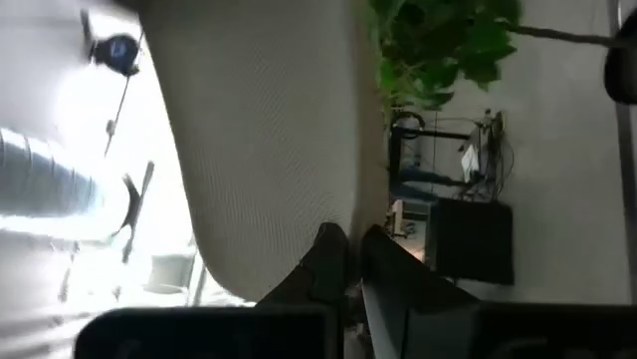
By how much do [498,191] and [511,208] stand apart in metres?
0.247

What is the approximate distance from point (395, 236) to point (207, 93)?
2.858m

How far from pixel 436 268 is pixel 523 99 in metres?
1.453

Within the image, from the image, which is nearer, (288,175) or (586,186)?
(288,175)

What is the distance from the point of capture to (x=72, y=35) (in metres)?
2.042

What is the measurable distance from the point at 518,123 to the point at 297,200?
2.852 m

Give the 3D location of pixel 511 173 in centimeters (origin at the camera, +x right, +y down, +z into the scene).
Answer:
(150.5, -7.7, 254.1)

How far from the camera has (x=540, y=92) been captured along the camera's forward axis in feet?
7.329

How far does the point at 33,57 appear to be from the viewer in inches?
72.64

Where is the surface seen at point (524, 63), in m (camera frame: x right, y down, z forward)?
(1.564, -0.920, 2.463)

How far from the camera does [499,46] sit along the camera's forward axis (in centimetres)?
27.5

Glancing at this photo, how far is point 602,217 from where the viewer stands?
166.8 cm

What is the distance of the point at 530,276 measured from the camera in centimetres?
220.7

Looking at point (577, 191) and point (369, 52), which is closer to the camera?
point (369, 52)

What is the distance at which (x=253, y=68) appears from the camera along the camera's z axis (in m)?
0.143

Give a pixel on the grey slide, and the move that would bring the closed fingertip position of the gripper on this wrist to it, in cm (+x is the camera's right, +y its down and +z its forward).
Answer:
(333, 216), offset (-0.5, -0.6, 1.5)

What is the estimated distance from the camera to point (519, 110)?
248.3cm

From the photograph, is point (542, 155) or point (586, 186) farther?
point (542, 155)
